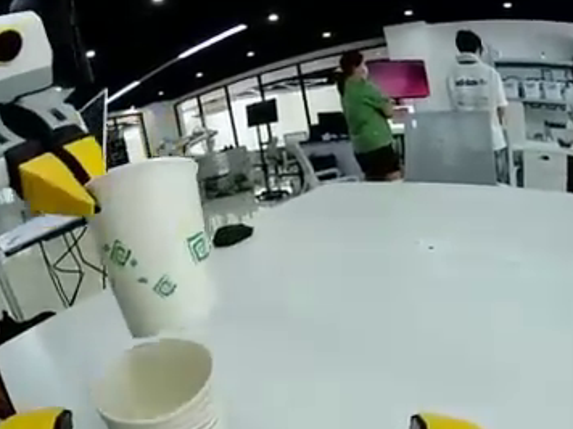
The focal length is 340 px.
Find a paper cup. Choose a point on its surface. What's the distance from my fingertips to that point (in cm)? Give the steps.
Where the fingertips would meet: at (267, 394), depth ≈ 12.8 cm
Paper cup: at (148, 225), depth ≈ 15.7 cm
Forward = object depth - fingertip depth = 15.7 - 12.8 = 2.9 cm
Right of the fingertips ≈ -5.4 cm
Down from the fingertips ≈ -7.0 cm
Distance = √(forward² + right² + down²) = √(2.9² + (-5.4)² + (-7.0)²) = 9.3 cm
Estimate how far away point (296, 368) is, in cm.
32.5
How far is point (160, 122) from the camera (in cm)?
560.2
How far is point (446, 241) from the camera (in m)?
0.53
